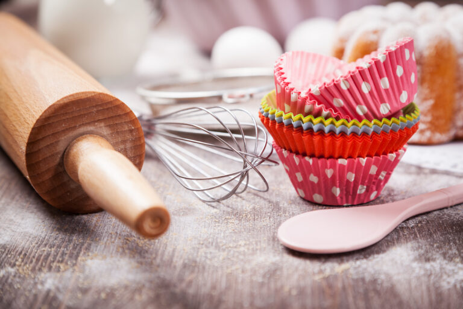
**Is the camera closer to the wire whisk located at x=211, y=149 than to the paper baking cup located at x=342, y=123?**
no

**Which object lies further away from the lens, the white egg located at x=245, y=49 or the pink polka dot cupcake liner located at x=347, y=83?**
The white egg, by depth.

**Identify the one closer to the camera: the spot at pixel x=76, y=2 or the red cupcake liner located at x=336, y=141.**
the red cupcake liner located at x=336, y=141

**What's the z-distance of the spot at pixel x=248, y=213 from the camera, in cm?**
About 31.8 cm from the camera.

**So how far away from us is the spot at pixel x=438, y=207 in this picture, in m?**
0.314 m or so.

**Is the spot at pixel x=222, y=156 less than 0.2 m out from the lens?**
no

